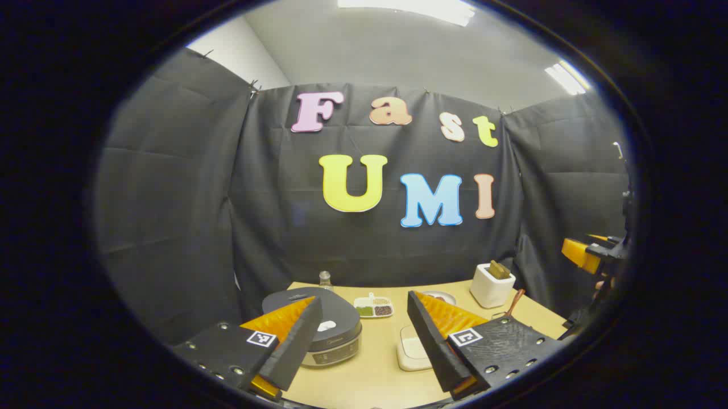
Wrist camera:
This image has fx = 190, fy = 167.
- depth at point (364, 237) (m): 0.958
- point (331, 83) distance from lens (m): 0.941
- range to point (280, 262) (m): 0.921
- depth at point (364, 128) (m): 0.958
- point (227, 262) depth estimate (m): 0.753
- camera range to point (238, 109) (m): 0.784
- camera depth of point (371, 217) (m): 0.960
